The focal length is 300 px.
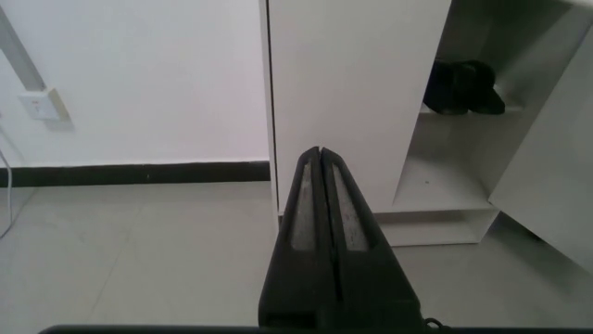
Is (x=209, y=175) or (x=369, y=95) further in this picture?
(x=209, y=175)

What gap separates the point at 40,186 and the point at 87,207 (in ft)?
0.74

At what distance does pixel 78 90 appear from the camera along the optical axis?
0.83 meters

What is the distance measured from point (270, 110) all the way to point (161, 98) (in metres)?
0.47

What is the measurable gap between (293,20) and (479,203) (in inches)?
25.19

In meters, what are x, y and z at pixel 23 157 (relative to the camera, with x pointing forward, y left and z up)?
(0.956, 0.864, 0.041)

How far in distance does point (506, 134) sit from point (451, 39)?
28.4 cm

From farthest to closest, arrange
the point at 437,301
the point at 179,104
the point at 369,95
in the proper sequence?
the point at 179,104
the point at 437,301
the point at 369,95

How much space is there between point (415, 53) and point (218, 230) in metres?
0.69

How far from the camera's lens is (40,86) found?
80.7 cm

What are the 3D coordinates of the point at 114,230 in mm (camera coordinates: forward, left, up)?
(895, 536, -180)

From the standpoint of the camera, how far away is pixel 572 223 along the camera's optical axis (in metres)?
0.59

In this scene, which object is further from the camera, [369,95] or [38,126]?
[38,126]

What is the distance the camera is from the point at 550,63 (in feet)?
1.92

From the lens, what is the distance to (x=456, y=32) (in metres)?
0.77

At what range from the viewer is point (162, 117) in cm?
89.0

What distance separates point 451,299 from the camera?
74.1cm

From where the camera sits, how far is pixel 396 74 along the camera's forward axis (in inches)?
20.33

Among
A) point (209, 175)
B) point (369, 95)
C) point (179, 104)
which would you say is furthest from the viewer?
point (209, 175)

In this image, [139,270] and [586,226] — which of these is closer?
[586,226]

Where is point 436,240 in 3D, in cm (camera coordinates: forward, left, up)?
(84.9, -40.5, -20.0)

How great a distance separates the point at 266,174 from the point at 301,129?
1.542 feet

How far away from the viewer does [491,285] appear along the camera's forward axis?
767mm
